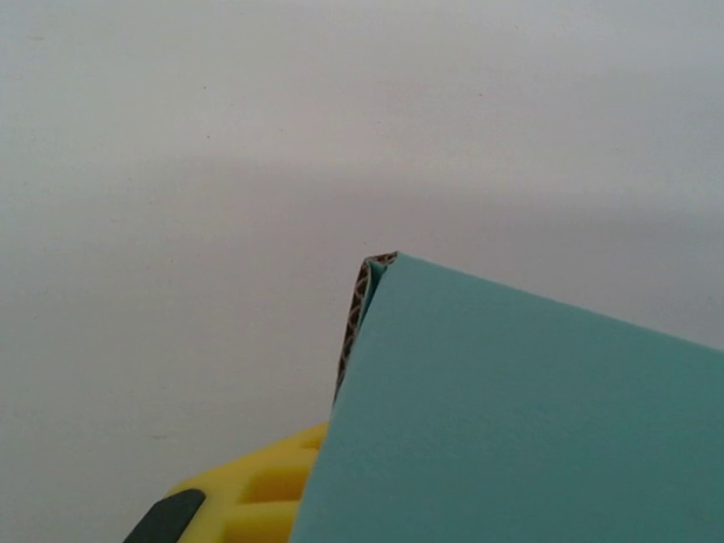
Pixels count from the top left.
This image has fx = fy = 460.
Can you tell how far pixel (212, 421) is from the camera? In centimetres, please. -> The depth is 13.1 cm.
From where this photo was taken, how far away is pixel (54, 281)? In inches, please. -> That's 5.3 in.
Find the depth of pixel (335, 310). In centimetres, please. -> Its depth is about 14.5 cm.
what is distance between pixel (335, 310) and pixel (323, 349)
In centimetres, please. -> About 1.3 cm.
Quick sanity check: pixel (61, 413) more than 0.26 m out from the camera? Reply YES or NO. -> NO
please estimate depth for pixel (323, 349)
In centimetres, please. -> Roughly 14.1 cm from the viewpoint.
